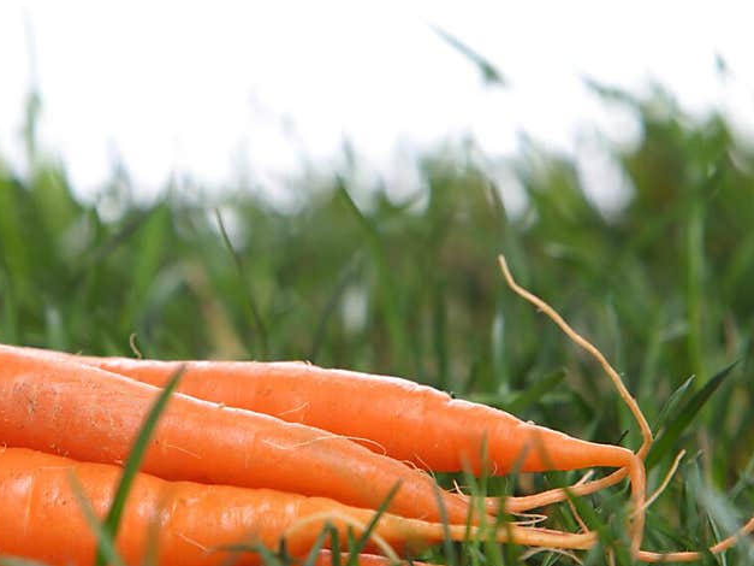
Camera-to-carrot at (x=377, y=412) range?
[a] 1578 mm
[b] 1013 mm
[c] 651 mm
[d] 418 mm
d

